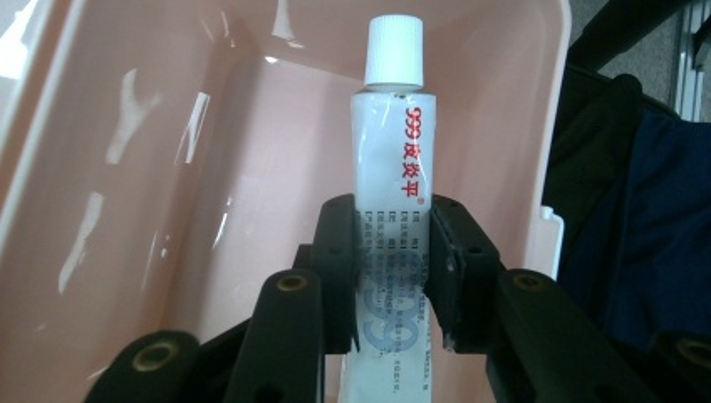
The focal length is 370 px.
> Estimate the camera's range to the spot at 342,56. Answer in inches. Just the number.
8.9
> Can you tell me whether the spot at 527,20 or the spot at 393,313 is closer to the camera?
spot at 393,313
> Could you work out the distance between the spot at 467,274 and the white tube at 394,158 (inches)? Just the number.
1.4
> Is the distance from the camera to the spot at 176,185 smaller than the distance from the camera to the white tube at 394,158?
no
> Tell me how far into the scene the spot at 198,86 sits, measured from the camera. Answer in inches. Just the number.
8.8
